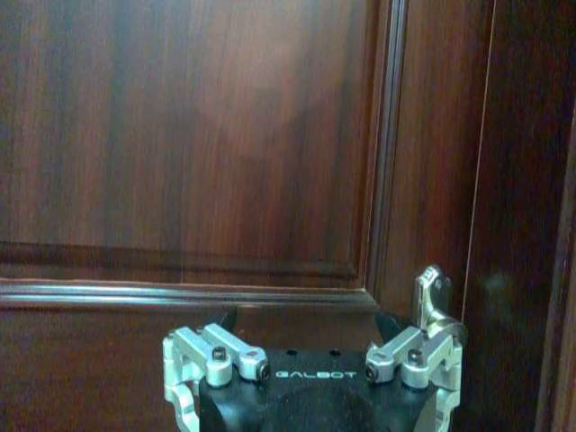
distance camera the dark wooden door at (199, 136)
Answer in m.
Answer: 0.295
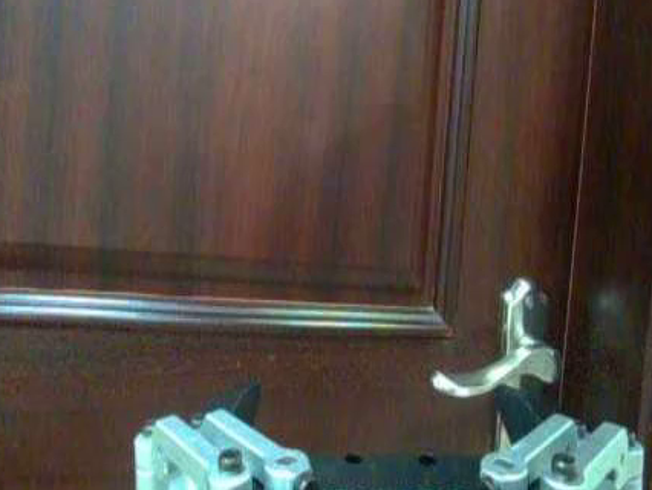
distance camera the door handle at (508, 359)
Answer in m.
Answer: 0.416
